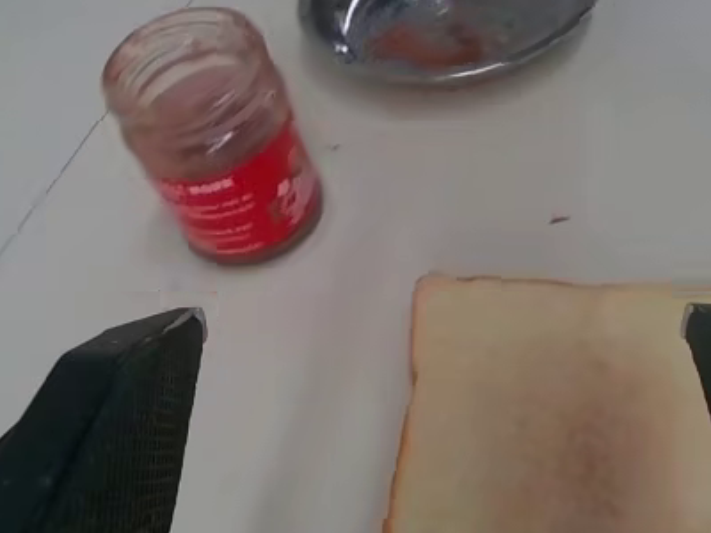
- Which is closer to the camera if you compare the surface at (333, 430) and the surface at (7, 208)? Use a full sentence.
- Of the surface at (333, 430) and the surface at (7, 208), the lower depth value goes to the surface at (333, 430).
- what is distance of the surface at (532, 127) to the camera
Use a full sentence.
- The picture puts the surface at (532, 127) at a depth of 27.8 cm.
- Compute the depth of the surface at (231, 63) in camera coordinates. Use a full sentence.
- The surface at (231, 63) has a depth from the camera of 21.7 cm.
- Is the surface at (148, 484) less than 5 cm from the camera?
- Nope
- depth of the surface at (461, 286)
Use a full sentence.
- The surface at (461, 286) has a depth from the camera of 22.5 cm.
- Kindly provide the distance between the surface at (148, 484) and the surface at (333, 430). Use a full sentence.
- As the crow flies, the surface at (148, 484) to the surface at (333, 430) is 14.0 cm.
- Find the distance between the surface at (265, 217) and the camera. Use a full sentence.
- The surface at (265, 217) appears at a camera distance of 24.5 cm.
